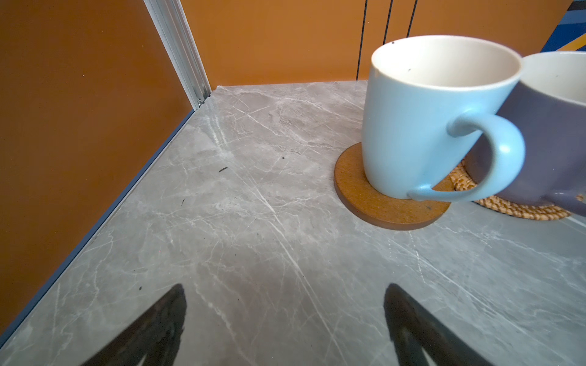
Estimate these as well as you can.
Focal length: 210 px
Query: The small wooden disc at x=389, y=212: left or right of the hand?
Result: right
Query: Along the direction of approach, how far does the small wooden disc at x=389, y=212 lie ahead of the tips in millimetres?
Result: around 89 millimeters
